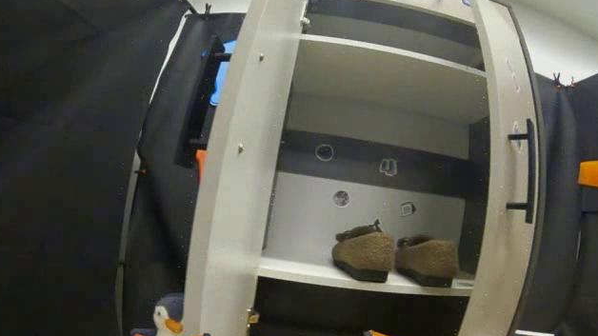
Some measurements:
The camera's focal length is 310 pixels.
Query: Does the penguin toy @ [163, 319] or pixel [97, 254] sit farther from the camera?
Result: Pixel [97, 254].
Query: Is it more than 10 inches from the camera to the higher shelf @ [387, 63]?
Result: Yes.
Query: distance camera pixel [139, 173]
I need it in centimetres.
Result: 92.3 centimetres.
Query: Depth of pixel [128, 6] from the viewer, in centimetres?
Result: 73.3 centimetres.
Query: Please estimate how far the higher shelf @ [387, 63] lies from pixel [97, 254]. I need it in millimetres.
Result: 964 millimetres.
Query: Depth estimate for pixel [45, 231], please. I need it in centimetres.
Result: 56.6 centimetres.
